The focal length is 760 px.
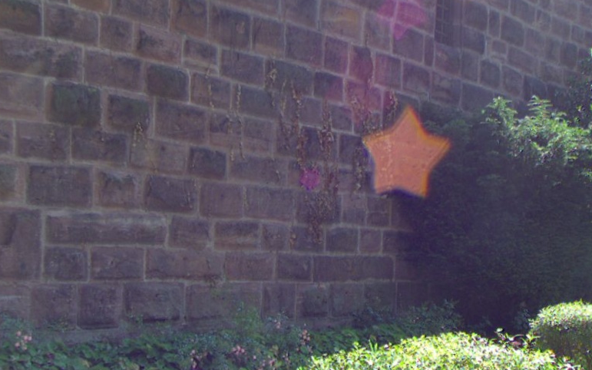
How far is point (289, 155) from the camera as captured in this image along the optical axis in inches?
389

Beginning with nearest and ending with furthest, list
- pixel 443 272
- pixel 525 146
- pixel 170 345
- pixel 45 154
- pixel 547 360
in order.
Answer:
pixel 547 360, pixel 170 345, pixel 45 154, pixel 525 146, pixel 443 272

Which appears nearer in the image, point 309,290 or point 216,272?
point 216,272

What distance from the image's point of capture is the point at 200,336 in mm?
7650

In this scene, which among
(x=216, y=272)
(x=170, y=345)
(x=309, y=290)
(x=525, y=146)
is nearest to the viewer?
(x=170, y=345)

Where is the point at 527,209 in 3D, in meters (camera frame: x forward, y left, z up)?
(11.35, -3.36, -0.37)

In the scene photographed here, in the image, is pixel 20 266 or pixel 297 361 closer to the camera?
pixel 20 266

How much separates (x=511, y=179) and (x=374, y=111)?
7.86 ft

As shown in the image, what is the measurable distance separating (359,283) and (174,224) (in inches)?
129

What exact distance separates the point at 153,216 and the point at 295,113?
8.33 ft

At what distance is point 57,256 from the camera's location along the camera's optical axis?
7547 millimetres

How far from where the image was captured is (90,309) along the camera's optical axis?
25.4 ft

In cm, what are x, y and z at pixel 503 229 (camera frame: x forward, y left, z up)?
(1121, -299, -63)

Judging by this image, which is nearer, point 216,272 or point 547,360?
point 547,360

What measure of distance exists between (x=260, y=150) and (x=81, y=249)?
2.73 m

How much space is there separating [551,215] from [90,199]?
23.1ft

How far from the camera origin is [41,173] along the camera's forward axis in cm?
743

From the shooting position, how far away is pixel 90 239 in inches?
307

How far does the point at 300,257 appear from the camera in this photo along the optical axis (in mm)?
9956

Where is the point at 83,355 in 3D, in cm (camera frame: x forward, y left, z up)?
(698, 201, -154)

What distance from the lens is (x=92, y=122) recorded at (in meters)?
7.89

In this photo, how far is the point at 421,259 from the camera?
11.5 metres

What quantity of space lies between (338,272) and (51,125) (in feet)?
14.8
